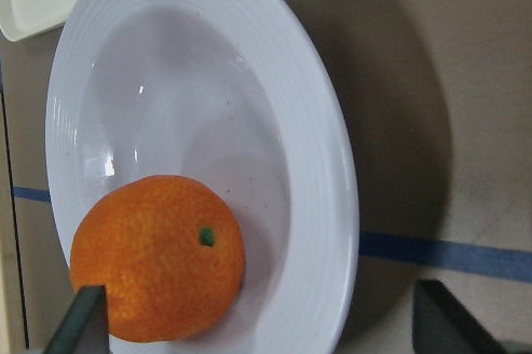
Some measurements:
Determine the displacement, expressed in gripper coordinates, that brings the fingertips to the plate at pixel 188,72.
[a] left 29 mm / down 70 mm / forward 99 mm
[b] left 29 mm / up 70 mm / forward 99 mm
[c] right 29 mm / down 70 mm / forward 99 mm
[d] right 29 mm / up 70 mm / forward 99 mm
b
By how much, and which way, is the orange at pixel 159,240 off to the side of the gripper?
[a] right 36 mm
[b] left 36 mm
b
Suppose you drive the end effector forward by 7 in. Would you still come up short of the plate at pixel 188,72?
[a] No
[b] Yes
a
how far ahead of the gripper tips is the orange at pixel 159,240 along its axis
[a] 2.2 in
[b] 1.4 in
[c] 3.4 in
b
